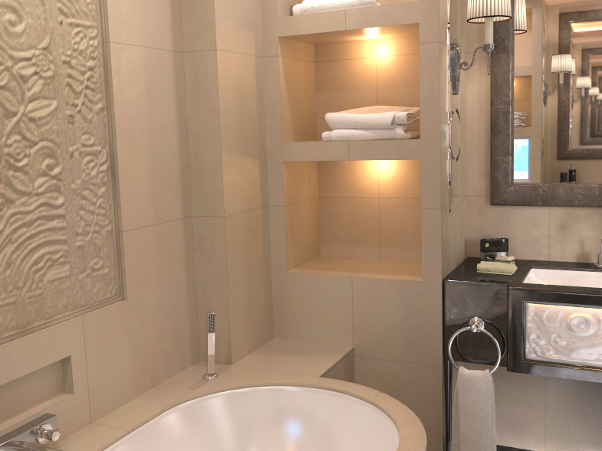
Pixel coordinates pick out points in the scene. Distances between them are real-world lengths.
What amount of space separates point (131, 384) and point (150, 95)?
1036 mm

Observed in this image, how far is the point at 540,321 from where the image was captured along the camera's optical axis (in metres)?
2.54

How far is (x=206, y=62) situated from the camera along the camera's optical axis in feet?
8.48

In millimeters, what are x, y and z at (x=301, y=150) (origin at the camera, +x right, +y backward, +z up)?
(0, -2877, 319)

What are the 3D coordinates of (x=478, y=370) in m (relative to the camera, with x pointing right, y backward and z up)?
(0.68, -2.63, -0.56)

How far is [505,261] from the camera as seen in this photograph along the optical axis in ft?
9.35

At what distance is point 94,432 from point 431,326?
4.39 ft

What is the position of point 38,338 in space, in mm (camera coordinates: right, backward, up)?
(-775, -2010, -333)

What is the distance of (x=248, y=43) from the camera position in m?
2.77

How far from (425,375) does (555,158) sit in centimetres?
107

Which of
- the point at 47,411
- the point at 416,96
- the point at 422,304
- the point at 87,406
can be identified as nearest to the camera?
the point at 47,411

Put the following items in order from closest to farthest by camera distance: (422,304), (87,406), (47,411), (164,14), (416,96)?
(47,411), (87,406), (164,14), (422,304), (416,96)

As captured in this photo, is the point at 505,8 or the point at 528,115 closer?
the point at 505,8

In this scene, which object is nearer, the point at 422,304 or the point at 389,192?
the point at 422,304

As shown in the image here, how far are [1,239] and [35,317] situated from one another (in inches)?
10.7

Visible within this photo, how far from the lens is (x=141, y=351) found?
2.45m

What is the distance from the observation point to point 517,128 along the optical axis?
9.68 ft

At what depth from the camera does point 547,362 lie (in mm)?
2537

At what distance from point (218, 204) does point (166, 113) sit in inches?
15.8

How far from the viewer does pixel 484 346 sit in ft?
8.75

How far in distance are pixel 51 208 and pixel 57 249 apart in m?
0.13

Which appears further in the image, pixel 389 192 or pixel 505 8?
pixel 389 192

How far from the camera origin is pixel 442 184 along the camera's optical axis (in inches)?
105
